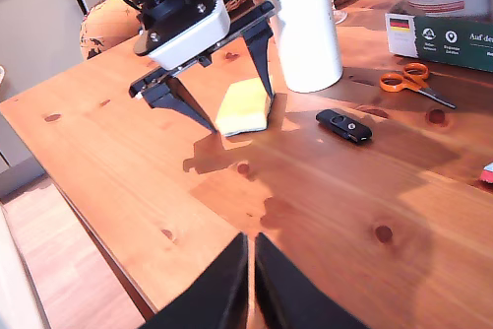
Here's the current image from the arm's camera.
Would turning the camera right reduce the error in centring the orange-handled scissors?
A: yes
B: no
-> A: yes
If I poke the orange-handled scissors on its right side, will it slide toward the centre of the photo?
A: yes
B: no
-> A: yes
